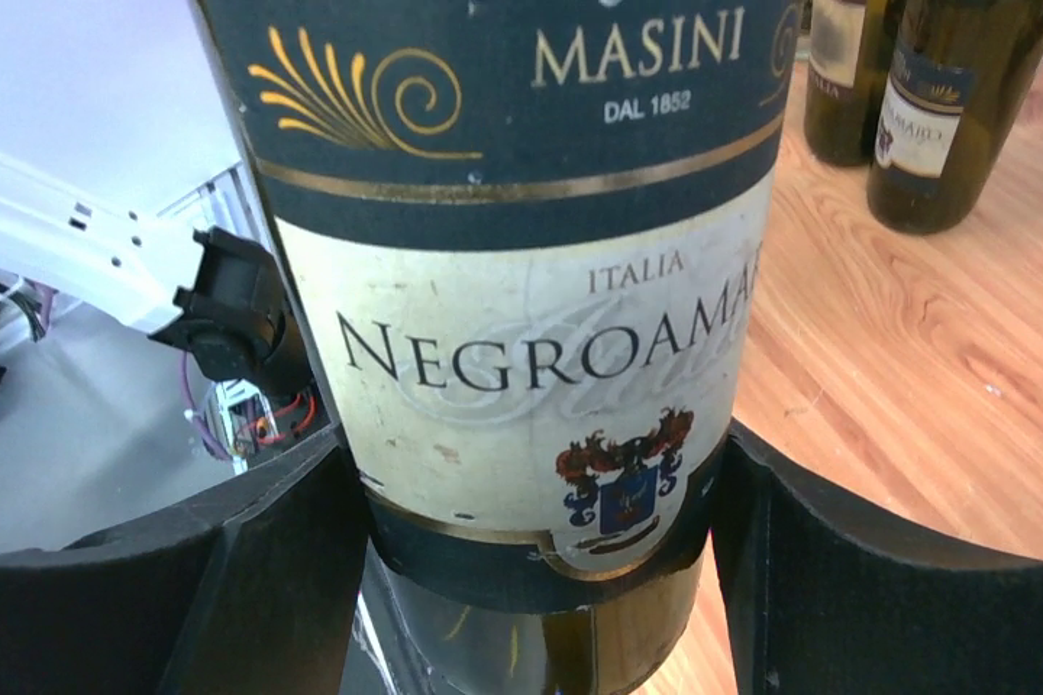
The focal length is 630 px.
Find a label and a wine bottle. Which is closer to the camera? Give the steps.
Label: pixel (926, 94), depth ≈ 34.5 cm
Wine bottle: pixel (862, 36), depth ≈ 38.1 cm
Depths: 34.5 < 38.1
Closer to the camera: label
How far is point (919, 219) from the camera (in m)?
0.430
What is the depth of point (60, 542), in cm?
52.6
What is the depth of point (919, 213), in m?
0.426
